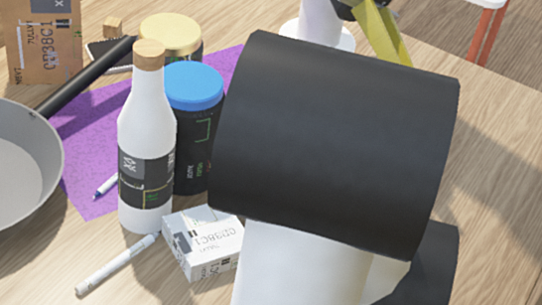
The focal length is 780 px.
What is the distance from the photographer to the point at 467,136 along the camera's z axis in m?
1.080

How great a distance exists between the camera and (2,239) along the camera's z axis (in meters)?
0.837

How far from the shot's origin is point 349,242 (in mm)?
421

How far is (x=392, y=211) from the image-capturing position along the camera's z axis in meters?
0.395

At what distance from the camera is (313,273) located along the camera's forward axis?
0.445m

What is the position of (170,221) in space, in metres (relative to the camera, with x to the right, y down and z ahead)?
(-0.110, 0.075, 0.857)

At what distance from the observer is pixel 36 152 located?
3.057ft

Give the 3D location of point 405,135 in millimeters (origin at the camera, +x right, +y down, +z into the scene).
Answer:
(67, -8, 390)

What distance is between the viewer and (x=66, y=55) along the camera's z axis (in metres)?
1.021

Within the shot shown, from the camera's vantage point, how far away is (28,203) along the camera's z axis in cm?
88.2

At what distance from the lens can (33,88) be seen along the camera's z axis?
40.80 inches
